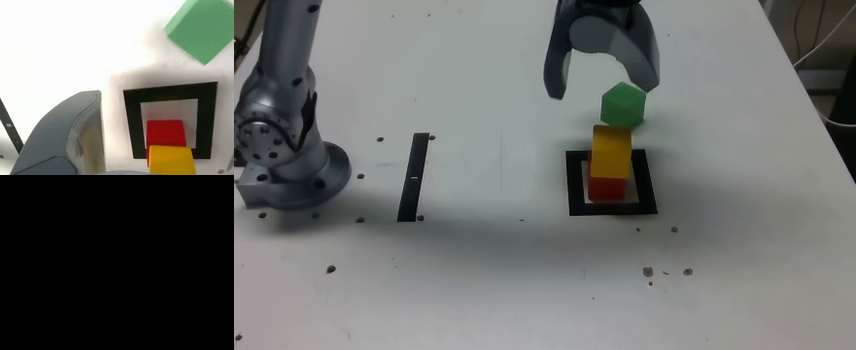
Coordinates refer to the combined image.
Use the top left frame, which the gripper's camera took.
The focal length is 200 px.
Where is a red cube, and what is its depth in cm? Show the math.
Location: (166, 134)
Edges: (146, 143), (186, 143)
Size in pixels = 186 - 146 = 40 px
Real size ≈ 4.0 cm
Depth = focal length × real size / size in pixels = 200 × 4.0 / 40 = 20.0 cm
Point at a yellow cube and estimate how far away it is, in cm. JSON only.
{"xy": [172, 163], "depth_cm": 18.7}
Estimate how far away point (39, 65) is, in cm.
23.7
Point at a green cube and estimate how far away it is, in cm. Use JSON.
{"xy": [206, 24], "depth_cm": 14.3}
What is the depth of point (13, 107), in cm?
28.0
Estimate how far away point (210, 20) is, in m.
0.14
